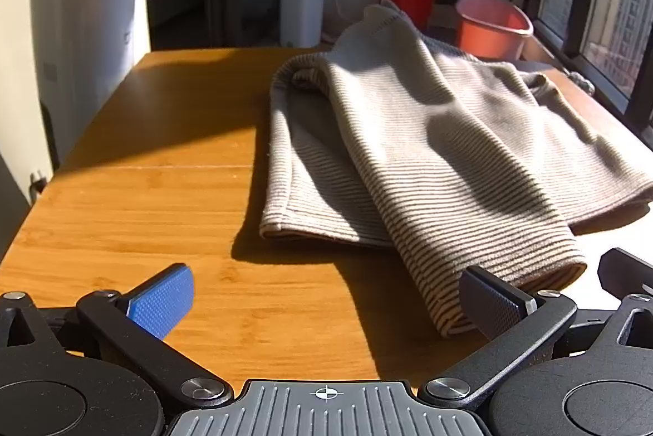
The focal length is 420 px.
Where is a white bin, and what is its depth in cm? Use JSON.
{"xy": [302, 8], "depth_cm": 203.3}
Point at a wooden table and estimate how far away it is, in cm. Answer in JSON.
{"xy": [146, 189], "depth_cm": 28.9}
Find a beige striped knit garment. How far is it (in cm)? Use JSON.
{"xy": [435, 155], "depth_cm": 28.5}
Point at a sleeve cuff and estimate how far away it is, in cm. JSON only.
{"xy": [437, 272], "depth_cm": 19.8}
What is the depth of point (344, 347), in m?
0.188
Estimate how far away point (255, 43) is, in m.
2.109
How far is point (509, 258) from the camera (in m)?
0.193
